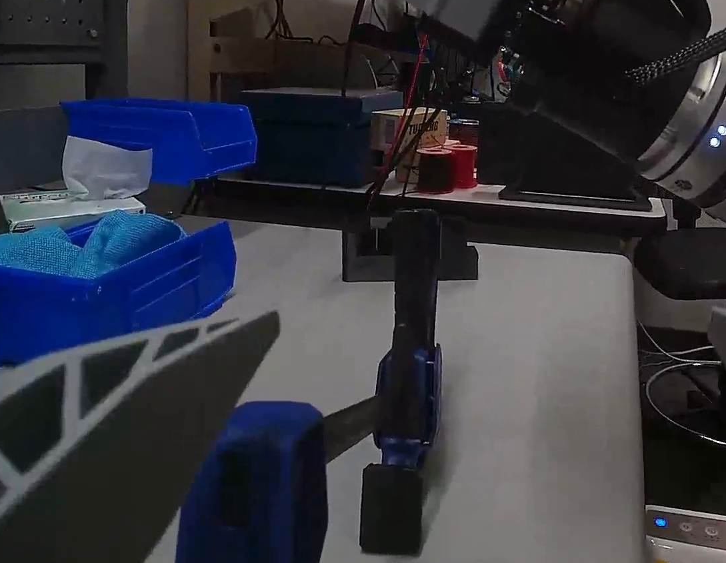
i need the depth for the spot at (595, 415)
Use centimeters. 40.6
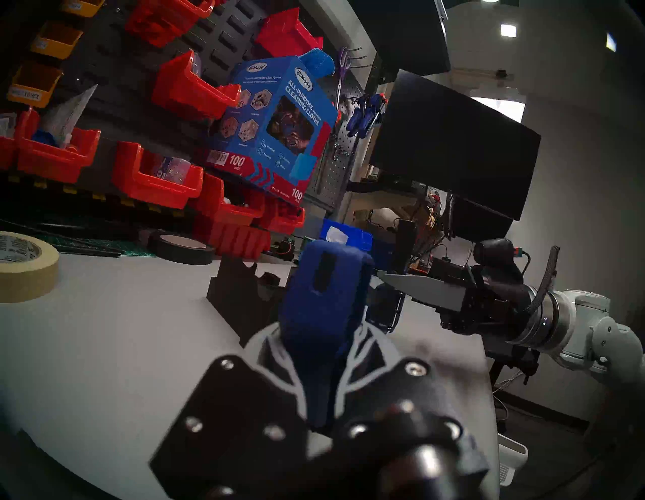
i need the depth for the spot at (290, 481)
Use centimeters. 4.2
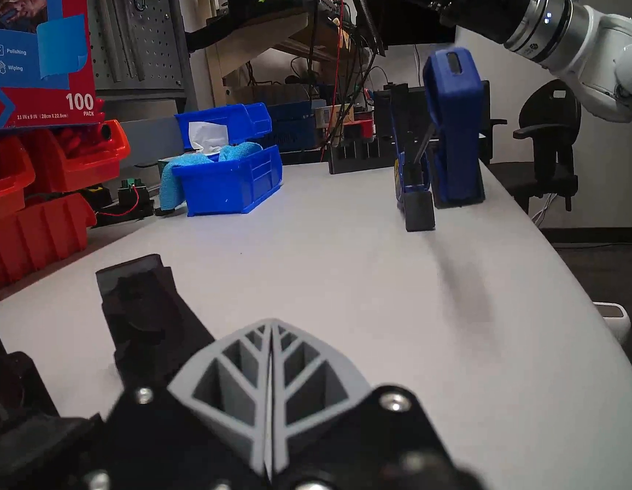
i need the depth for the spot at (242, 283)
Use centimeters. 28.3
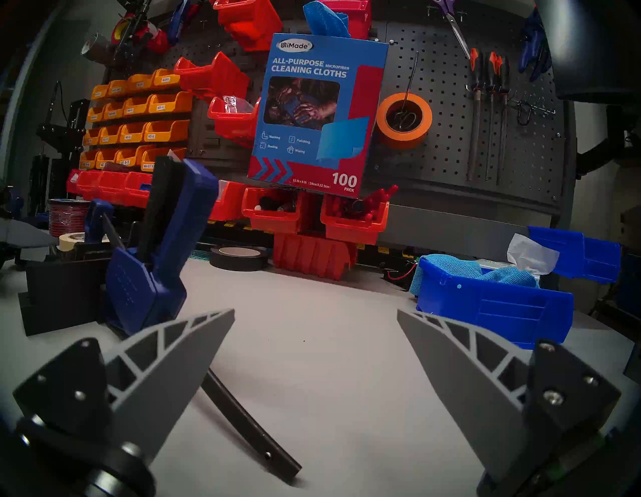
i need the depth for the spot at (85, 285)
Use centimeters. 17.9
